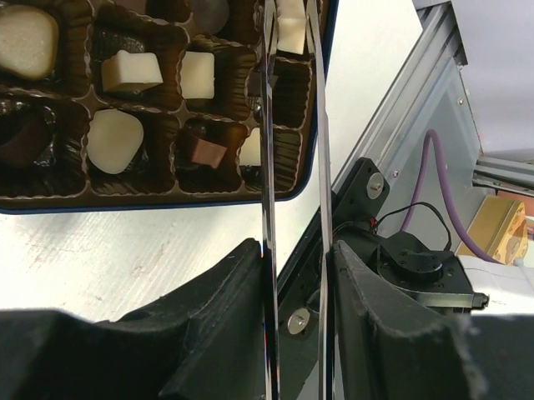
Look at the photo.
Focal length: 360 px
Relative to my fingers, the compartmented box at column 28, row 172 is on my left.
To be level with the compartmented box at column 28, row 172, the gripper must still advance 3 cm.
